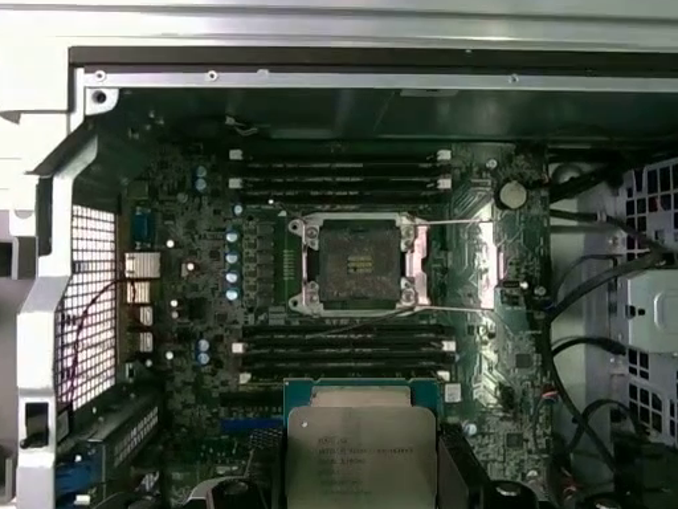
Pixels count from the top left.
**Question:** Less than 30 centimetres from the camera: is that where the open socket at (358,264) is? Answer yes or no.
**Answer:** No.

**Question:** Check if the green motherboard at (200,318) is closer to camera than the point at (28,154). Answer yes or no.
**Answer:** No.

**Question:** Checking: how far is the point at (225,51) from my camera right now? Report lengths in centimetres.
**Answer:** Somewhere near 23.1 centimetres.

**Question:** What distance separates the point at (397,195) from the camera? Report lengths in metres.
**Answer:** It's 0.385 metres away.

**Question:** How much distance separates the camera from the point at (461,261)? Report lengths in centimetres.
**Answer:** The point at (461,261) sits about 39.0 centimetres away.

